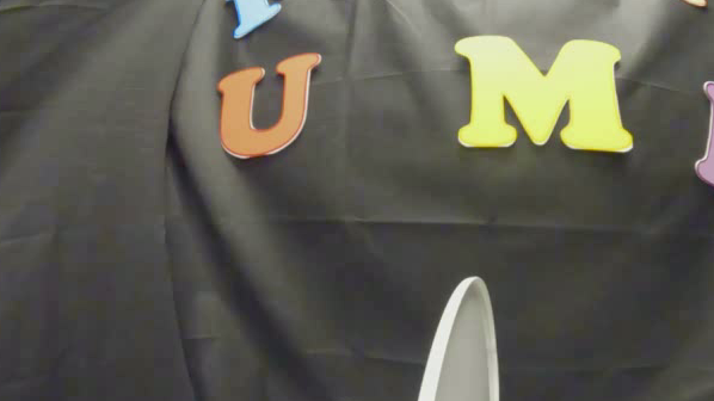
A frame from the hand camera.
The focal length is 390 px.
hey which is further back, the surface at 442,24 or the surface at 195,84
The surface at 195,84.

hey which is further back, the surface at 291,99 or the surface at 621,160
The surface at 291,99.

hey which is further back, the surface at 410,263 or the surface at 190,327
The surface at 190,327.

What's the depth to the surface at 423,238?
~90.5cm.

